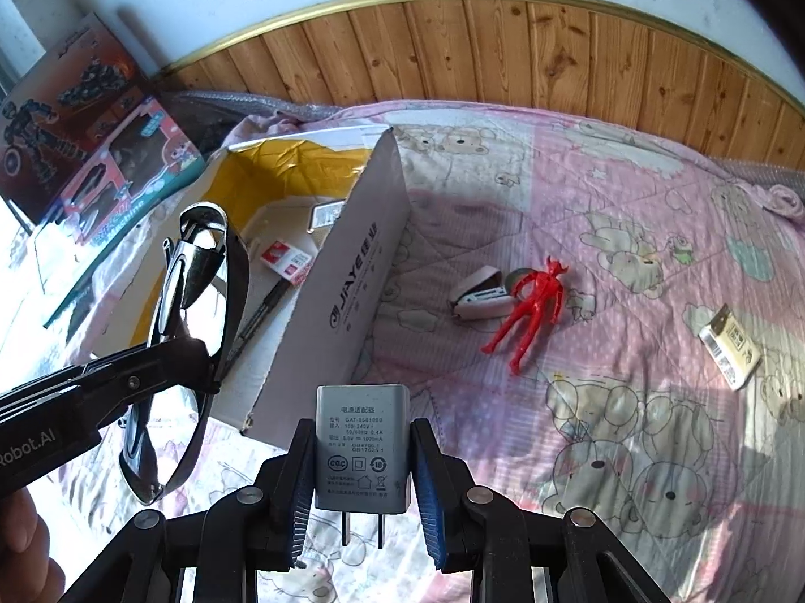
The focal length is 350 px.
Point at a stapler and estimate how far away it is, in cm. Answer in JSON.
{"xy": [481, 300], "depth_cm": 29.6}
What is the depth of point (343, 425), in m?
0.110
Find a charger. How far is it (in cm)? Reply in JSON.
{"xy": [362, 450], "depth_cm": 10.6}
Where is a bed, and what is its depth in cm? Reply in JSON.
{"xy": [478, 202], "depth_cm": 37.5}
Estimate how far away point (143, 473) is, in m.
0.133
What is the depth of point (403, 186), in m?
0.355
